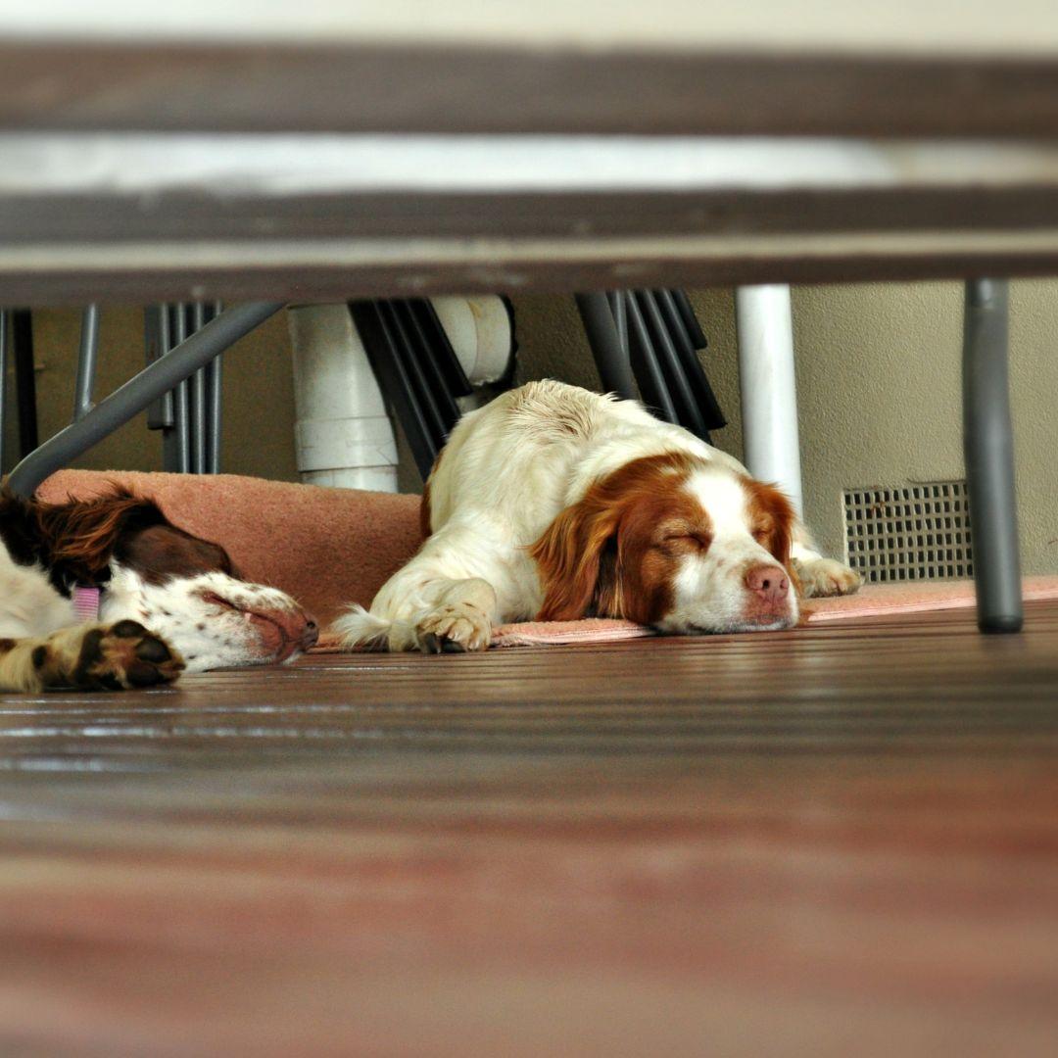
width of the gray metal leg at (991, 457) in scene: 0.03 m
